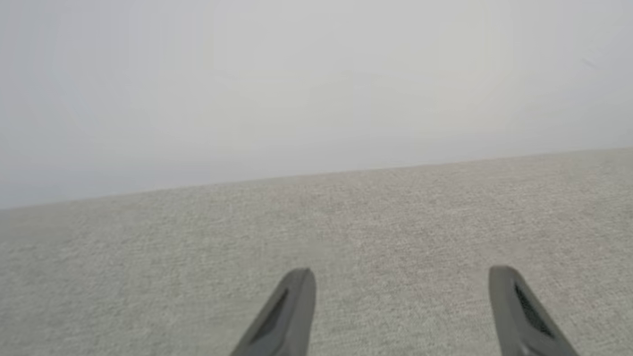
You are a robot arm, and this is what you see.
What is the distance between the camera and the white wall at x=285, y=32?
Options: 40.1cm | 18.5cm | 87.0cm
Answer:
40.1cm
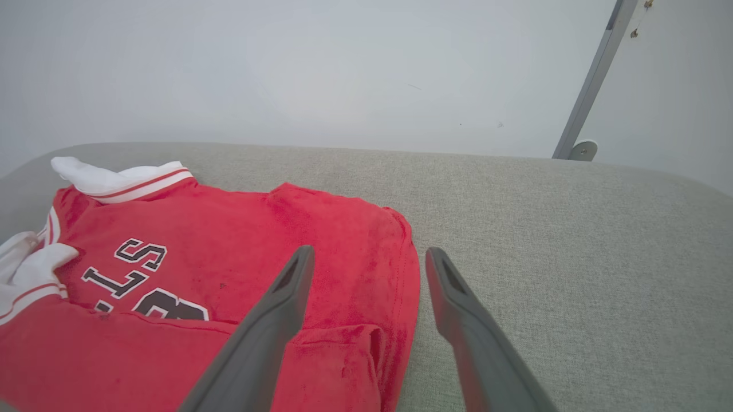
What is the distance between the camera and the spot at pixel x=74, y=343?
Options: 19.6cm | 35.6cm
Answer:
19.6cm
